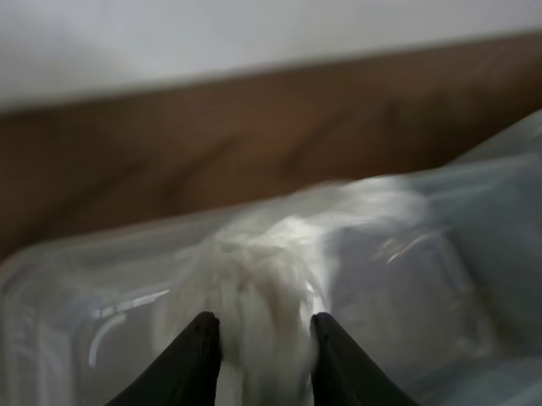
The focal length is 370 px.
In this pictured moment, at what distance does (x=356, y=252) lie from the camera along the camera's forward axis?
0.289 m

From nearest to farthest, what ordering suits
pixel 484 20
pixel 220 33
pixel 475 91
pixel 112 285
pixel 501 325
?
pixel 112 285 < pixel 220 33 < pixel 501 325 < pixel 475 91 < pixel 484 20

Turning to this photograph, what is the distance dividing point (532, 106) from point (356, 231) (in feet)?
1.203

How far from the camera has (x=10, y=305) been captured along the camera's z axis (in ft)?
0.654

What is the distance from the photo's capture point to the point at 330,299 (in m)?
0.264

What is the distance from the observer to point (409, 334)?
27.5cm

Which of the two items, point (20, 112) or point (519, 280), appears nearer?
point (20, 112)

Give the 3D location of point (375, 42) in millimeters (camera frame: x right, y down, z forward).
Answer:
(113, -174, 398)

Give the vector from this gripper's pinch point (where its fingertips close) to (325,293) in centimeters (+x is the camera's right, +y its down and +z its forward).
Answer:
(4.2, 3.2, 17.0)

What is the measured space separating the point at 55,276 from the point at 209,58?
20.5 centimetres

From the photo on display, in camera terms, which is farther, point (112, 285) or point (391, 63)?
point (391, 63)

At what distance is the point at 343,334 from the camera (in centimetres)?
7.9

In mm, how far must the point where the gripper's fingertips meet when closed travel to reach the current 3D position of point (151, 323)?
149

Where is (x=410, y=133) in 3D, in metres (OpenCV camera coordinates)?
(0.142, -0.071, 0.377)

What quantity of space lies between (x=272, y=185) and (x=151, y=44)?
0.139 metres

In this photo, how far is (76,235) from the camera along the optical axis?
0.227m

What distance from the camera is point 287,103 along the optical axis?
1.104 ft

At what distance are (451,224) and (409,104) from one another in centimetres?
14.1

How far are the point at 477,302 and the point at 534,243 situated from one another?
66mm

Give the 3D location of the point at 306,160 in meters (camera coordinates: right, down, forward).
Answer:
(0.030, -0.036, 0.315)

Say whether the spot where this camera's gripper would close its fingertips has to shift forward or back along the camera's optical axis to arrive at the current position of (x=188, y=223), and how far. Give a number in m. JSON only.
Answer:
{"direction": "forward", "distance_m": 0.160}

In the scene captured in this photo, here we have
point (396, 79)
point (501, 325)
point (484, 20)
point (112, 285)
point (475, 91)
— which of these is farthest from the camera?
point (484, 20)

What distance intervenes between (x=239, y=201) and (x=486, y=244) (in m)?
0.218

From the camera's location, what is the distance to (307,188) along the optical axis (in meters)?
0.304

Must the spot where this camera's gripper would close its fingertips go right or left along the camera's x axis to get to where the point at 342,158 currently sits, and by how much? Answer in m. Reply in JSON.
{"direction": "right", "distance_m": 0.067}

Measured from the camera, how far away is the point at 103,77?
0.888ft

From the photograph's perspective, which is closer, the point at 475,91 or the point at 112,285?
the point at 112,285
